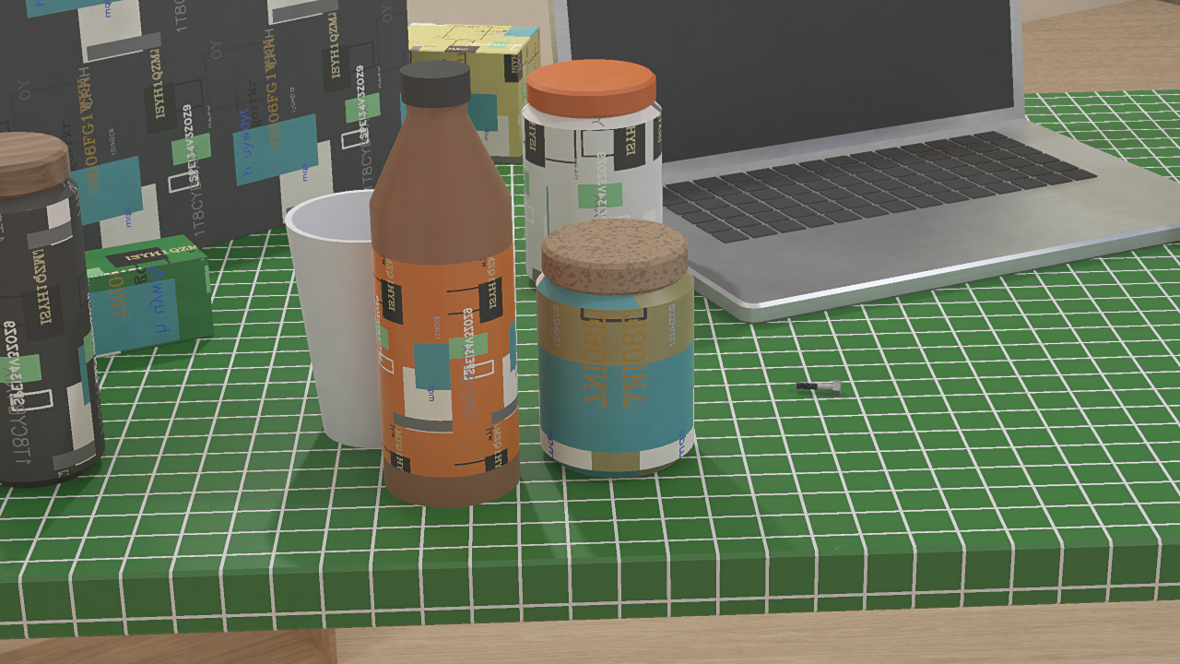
Prompt: Figure out whether the jar near 589,148 or the laptop near 860,148 is nearer the camera.
Response: the jar

Prompt: Looking at this photo, what's the depth of the bottle near 444,302?
Response: 96.1 cm

Prompt: Give me the depth of point 365,104.
Response: 137.9 cm

